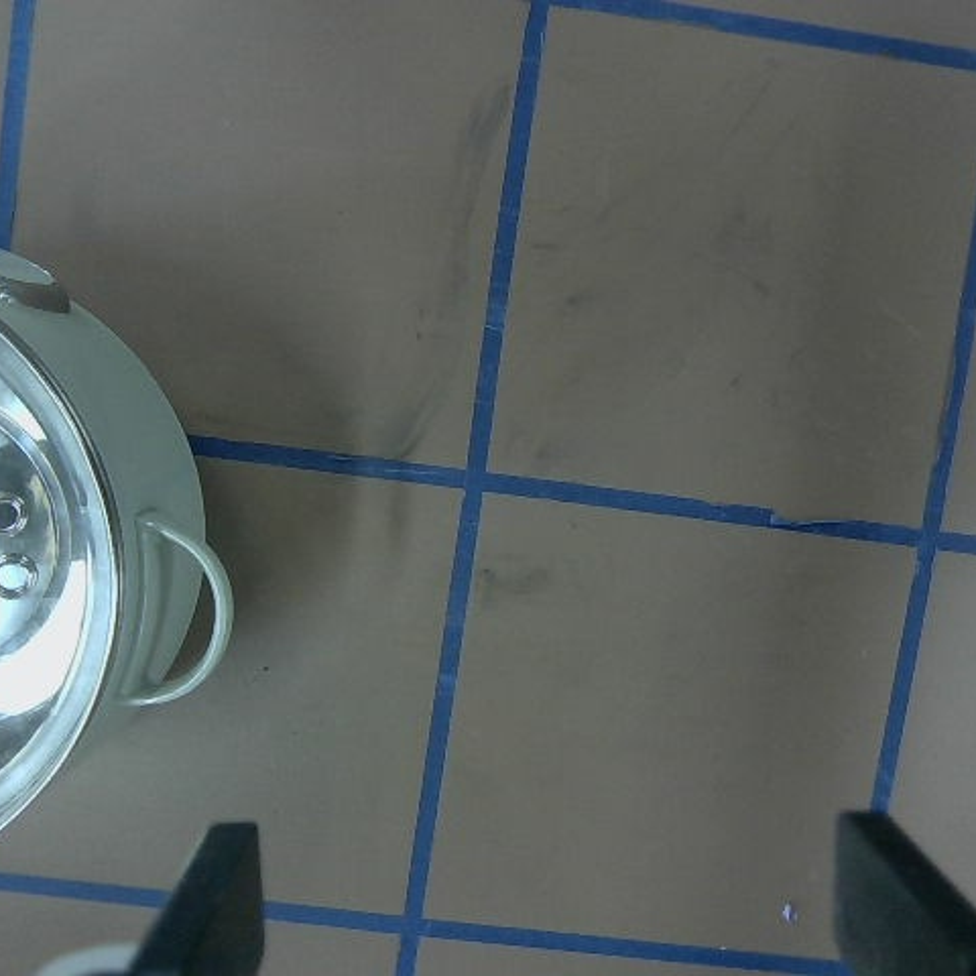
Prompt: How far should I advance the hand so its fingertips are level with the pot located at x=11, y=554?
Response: 0.23 metres.

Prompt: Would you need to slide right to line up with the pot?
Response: No.

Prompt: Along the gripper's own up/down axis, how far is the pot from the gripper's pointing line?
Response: 0.01 metres up.

